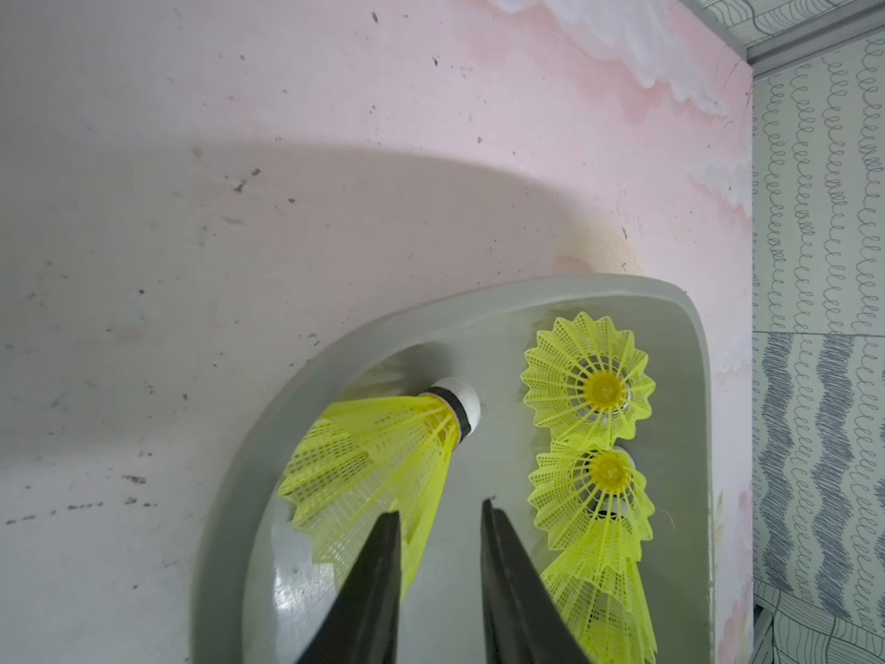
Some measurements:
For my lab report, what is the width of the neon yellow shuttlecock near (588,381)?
62 millimetres
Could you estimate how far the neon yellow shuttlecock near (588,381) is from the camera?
200 millimetres
